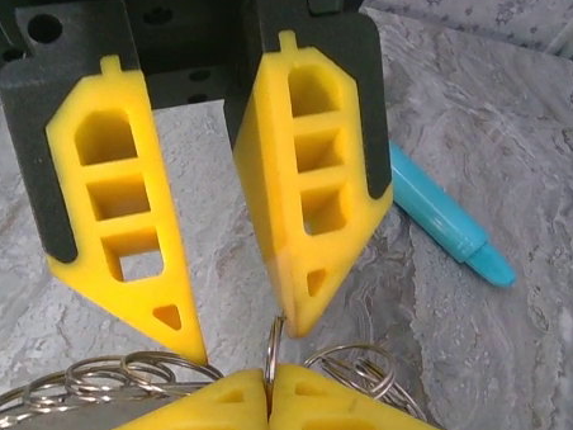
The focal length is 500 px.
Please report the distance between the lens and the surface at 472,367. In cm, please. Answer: 34.9 centimeters
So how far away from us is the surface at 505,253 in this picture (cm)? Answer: 43.2 centimeters
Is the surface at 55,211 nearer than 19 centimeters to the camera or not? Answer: yes
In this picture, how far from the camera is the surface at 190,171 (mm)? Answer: 373 millimeters
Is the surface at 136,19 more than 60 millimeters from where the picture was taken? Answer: yes
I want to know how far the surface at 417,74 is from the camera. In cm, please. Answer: 57.3 centimeters
